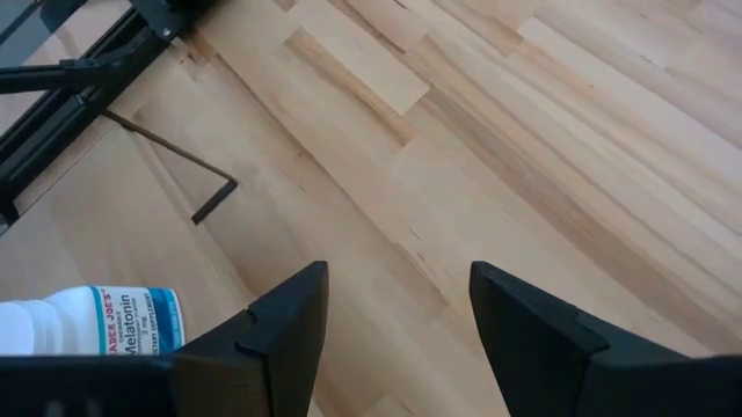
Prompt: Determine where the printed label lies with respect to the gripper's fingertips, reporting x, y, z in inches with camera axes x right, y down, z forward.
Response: (-5.0, 1.7, 3.3)

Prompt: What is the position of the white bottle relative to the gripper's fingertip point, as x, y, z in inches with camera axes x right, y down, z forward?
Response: (-5.4, 1.3, 2.4)

